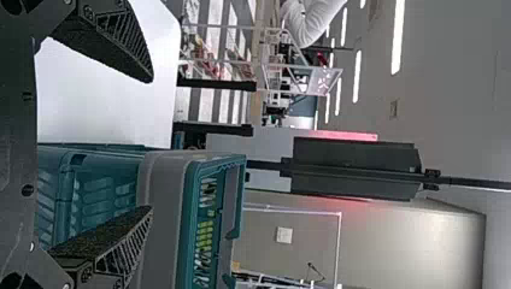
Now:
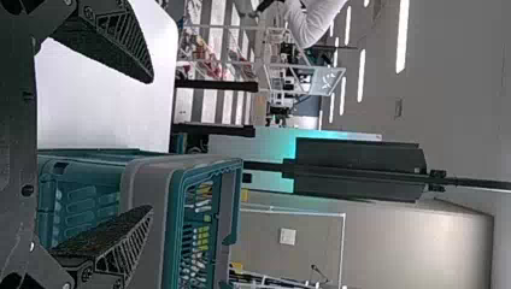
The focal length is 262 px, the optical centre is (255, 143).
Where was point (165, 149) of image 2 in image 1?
[168, 146]
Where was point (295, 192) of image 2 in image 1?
[292, 190]
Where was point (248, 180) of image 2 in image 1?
[246, 178]
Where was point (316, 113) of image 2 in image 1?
[312, 113]
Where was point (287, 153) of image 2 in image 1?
[285, 152]
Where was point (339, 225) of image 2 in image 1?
[335, 224]
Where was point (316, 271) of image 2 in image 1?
[312, 269]
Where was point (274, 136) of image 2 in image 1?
[271, 135]
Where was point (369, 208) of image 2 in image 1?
[365, 208]
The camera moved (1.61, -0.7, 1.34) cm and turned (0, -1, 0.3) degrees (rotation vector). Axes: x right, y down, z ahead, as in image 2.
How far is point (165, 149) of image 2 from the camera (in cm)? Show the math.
In image 1: (168, 146)
Lens distortion: small
Corrected for the turn = (168, 146) rotated by (0, 1, -0.3) degrees = (173, 146)
Disparity in x = 173 − 165 = 8 px, too small to triangulate
Depth by eye ≈ 71.3 cm
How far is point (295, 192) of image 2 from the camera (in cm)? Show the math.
In image 1: (292, 190)
Lens distortion: small
Corrected for the turn = (292, 190) rotated by (0, 1, -0.3) degrees = (297, 190)
Disparity in x = 297 − 295 = 2 px, too small to triangulate
Depth by eye ≈ 156.4 cm
